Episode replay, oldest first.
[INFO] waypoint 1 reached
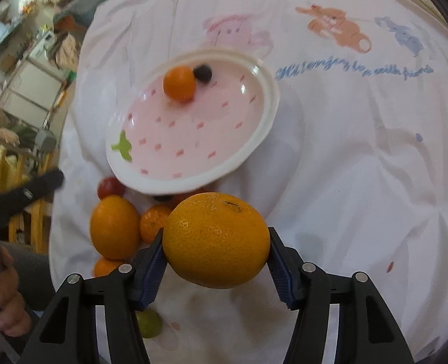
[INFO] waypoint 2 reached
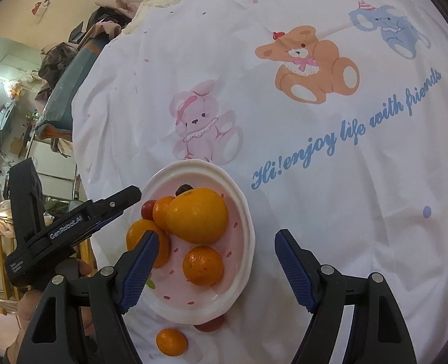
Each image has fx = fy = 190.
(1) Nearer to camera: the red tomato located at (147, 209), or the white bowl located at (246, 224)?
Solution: the white bowl
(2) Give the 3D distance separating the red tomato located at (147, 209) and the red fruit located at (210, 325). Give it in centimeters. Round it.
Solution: 17 cm
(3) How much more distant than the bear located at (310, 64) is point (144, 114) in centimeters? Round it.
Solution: 14 cm
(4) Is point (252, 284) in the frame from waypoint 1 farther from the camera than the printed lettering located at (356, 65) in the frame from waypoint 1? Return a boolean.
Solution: false
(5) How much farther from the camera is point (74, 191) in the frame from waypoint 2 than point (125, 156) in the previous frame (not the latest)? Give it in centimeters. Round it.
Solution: 168 cm
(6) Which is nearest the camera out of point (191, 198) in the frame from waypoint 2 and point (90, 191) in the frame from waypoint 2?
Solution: point (191, 198) in the frame from waypoint 2
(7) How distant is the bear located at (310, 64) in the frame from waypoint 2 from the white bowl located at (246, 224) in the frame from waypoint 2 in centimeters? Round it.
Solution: 19 cm
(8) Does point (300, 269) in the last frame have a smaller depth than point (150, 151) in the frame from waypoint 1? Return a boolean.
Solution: true
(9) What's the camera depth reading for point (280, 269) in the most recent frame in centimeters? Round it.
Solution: 15 cm
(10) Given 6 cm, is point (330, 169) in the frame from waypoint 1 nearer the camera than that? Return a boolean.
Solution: false
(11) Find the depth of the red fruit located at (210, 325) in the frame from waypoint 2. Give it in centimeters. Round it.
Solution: 16 cm
